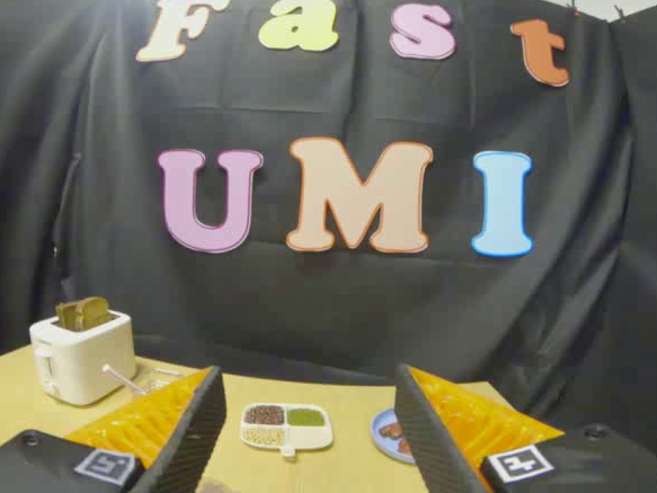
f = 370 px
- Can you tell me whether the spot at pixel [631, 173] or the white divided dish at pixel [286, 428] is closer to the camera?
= white divided dish at pixel [286, 428]
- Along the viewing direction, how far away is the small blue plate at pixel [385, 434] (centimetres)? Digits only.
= 54.2
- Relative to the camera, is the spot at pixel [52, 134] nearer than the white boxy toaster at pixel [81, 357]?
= No.
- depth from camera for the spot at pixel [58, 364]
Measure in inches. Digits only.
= 18.5
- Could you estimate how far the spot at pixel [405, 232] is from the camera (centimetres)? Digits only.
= 87.0
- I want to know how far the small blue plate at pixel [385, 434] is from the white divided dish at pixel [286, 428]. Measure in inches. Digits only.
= 6.5
